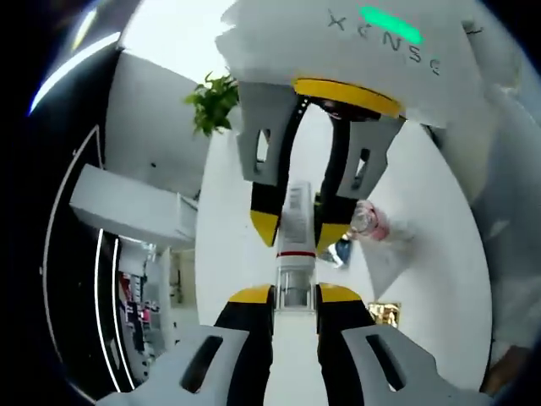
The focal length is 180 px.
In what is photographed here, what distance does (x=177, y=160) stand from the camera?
242.0 centimetres

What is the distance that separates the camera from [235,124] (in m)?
0.831

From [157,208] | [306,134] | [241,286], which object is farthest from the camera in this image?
[157,208]

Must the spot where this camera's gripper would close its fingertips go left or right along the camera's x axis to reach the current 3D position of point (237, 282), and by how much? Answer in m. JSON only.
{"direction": "left", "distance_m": 0.175}

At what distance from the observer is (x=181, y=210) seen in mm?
1092

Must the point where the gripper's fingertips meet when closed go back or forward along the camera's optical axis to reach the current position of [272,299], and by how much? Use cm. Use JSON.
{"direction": "back", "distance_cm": 2.8}

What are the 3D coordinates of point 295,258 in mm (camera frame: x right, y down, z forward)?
(5, 36, 123)

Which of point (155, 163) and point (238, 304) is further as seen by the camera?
point (155, 163)

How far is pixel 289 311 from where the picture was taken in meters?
0.101

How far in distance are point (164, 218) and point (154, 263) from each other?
0.734m

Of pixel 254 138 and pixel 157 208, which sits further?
pixel 157 208

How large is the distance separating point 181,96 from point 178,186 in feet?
5.647

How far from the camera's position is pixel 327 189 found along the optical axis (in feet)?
0.376

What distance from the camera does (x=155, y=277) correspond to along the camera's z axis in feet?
6.521

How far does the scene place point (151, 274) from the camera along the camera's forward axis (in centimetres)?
196.1

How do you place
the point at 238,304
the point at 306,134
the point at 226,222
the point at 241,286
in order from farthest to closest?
the point at 226,222
the point at 241,286
the point at 306,134
the point at 238,304

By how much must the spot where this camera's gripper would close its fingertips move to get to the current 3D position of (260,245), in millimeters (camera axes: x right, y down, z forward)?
(-81, 64, 407)

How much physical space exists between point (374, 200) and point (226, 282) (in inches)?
23.69

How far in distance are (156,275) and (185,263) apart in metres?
1.305

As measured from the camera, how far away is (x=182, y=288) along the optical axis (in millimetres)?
3246

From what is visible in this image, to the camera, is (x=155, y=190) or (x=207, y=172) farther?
(x=155, y=190)

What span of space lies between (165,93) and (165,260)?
220.8 centimetres

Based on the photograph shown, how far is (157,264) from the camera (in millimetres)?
2087

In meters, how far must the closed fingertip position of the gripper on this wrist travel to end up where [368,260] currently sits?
0.070

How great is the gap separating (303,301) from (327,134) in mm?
443

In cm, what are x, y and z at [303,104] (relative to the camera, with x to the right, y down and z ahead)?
(0.8, -5.3, 8.2)

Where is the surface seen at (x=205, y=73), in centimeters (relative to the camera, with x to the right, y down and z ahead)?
(-99.0, -161.5, 152.3)
